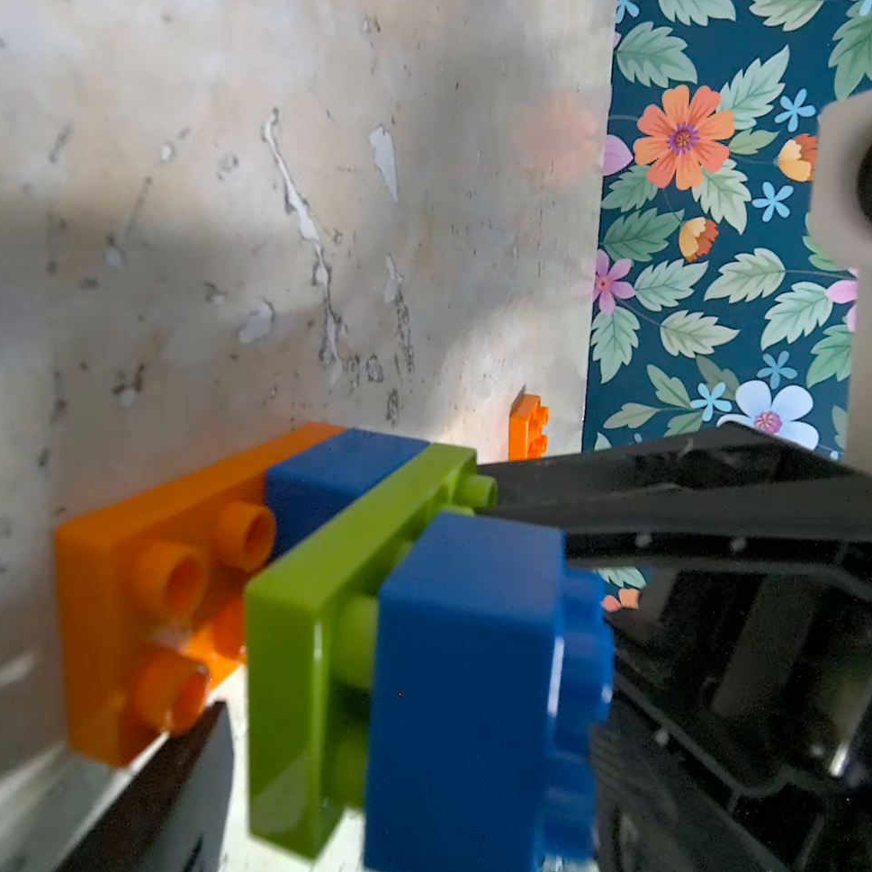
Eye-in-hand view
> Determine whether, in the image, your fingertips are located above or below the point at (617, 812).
above
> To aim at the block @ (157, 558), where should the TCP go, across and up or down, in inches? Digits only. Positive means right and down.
-1.4, -1.3
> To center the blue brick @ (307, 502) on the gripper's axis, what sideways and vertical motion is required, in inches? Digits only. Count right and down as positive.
-0.8, -1.0
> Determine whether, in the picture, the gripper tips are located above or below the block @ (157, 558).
below
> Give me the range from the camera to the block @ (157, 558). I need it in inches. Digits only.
3.2
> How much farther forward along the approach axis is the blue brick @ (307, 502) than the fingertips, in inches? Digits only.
0.8
